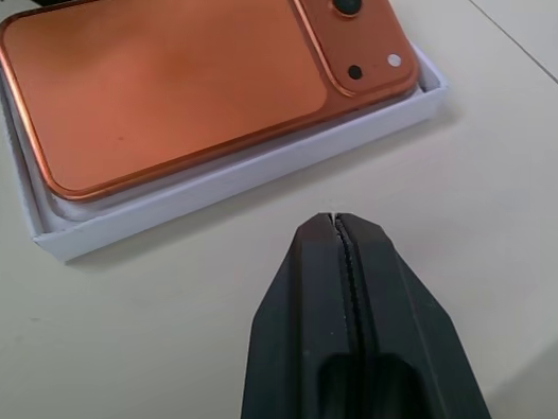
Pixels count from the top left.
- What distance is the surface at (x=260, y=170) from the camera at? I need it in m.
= 0.177
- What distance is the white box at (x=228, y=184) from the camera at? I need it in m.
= 0.174
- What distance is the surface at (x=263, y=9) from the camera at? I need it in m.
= 0.180
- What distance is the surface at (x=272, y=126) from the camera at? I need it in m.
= 0.168
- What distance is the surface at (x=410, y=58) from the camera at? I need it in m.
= 0.188
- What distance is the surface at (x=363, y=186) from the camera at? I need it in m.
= 0.192
